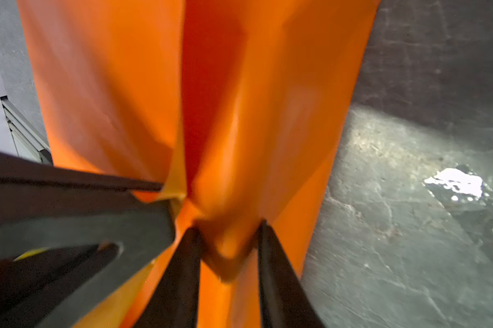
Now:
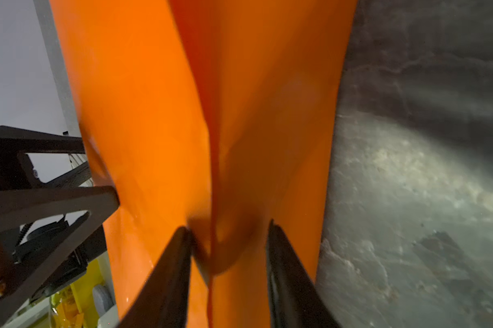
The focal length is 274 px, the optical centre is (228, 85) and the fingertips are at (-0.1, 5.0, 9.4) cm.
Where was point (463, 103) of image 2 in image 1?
out of view
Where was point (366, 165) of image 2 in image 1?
[386, 100]
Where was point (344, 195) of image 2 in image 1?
[354, 136]
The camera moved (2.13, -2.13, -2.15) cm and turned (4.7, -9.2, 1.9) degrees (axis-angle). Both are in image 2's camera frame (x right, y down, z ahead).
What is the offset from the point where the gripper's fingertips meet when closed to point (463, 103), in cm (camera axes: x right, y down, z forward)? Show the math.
Match in image 1: out of view, so can't triangulate
Depth by eye: about 9.1 cm
Right of the camera = (x - centre x) * depth / focal length = (463 - 228) * 9.1 / 274 = 7.8 cm
Down from the camera = (y - centre y) * depth / focal length = (103 - 85) * 9.1 / 274 = 0.6 cm
Offset = (right, down, depth) - fingertips = (7.8, 0.6, 9.1) - (-0.1, 5.0, 9.4) = (7.9, -4.4, -0.3) cm
Is that point where the fingertips would close? no
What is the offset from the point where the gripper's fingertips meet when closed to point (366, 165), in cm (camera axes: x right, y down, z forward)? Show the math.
Match in image 1: (386, 100)
Lens distortion: small
With the camera's turn undone = (386, 100) rotated by (-4.7, 9.2, -1.9) degrees = (454, 119)
Shift in x = 454 - 366 = 88 px
Pixels from centre = 454 - 228 = 226 px
Depth = (focal length * move right - pixels from centre * move ahead) / shift = (274 * 2.13 - 226 * (-2.15)) / 88 = (583.62 - (-485.9)) / 88 = 1069.52 / 88 = 12.2 cm
Right of the camera: about 6.2 cm
Down from the camera: about 3.3 cm
Offset = (right, down, depth) - fingertips = (6.2, 3.3, 12.2) - (-0.1, 5.0, 9.4) = (6.3, -1.7, 2.8) cm
Is that point where the fingertips would close? no
